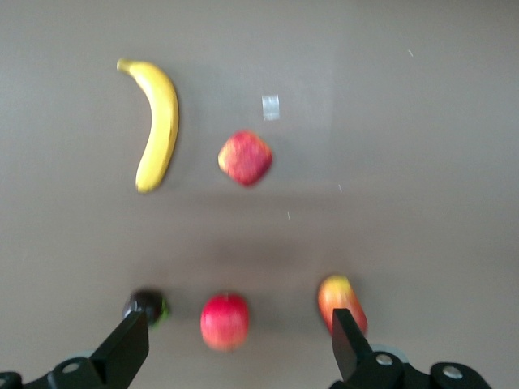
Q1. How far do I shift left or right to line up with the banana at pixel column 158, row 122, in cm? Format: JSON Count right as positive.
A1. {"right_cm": -13.5}

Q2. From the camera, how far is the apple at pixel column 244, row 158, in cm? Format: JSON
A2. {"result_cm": 42.6}

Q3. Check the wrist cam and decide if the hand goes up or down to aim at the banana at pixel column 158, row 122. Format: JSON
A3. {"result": "up"}

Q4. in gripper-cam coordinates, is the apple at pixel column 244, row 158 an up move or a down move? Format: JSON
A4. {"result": "up"}

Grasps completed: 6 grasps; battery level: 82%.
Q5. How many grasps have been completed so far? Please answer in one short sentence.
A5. So far, 6 grasps have been completed.

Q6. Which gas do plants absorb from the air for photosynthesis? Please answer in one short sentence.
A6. Plants absorb carbon dioxide from the air for photosynthesis.

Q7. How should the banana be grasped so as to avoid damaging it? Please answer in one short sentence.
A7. It should be grasped gently around the middle, without squeezing hard.

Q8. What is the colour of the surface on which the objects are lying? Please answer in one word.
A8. Grey

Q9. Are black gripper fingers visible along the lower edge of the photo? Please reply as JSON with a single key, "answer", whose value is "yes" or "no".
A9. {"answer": "yes"}

